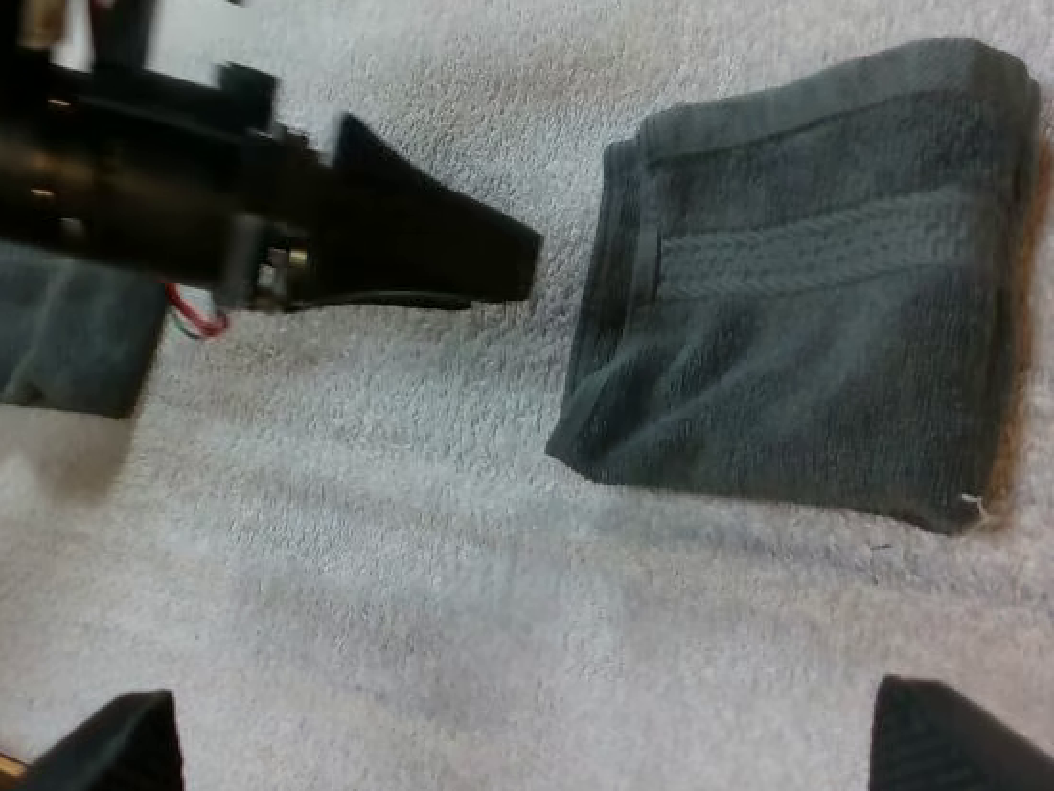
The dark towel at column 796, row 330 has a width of 15.2cm.
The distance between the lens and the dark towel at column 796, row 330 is 39.8cm.
